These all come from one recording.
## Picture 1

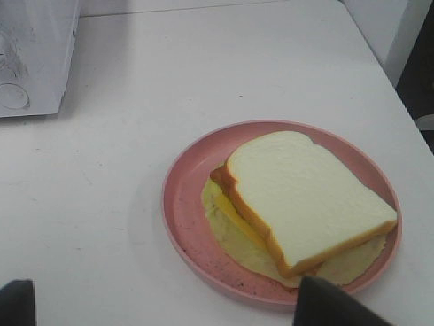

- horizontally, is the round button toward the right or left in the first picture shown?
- left
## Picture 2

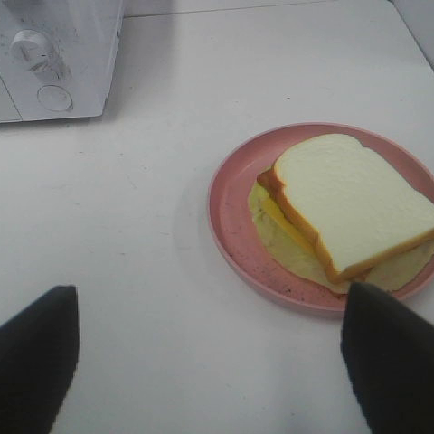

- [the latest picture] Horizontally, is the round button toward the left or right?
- left
